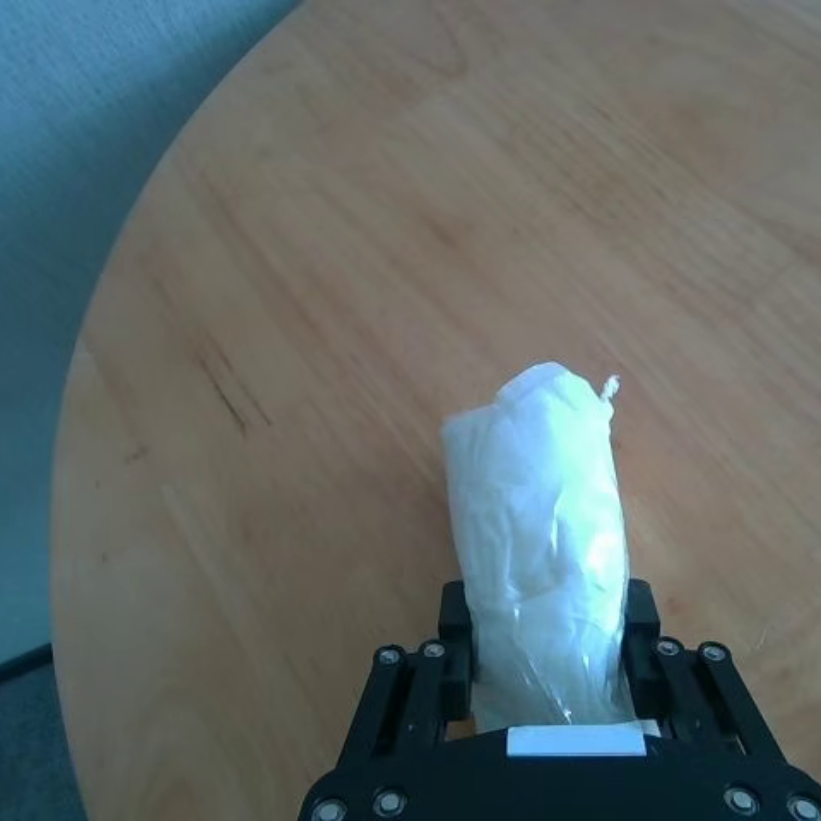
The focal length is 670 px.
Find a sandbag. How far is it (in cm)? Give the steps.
Location: (537, 515)
Edges: (455, 550), (625, 540)
Apparent size = sqrt((625 - 455)**2 + (550 - 540)**2) = 170 px
Physical size ~ 4.0 cm
Distance = focal length * physical size / apparent size = 670 * 4.0 / 170 = 15.8 cm
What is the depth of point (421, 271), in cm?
25.4
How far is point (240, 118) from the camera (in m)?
0.303
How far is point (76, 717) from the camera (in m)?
0.199
